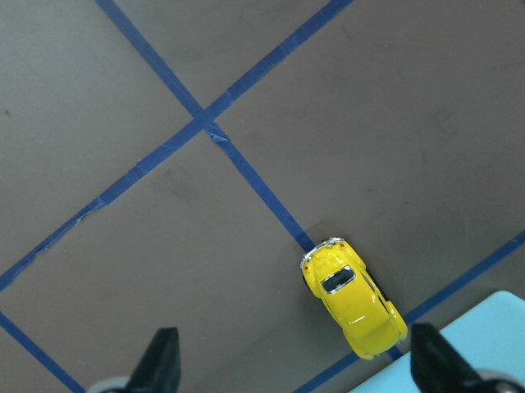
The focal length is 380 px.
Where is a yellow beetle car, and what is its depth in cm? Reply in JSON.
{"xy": [336, 276], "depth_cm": 28.3}
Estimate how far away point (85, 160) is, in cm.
28.9
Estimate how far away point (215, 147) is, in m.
0.289
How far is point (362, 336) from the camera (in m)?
0.284
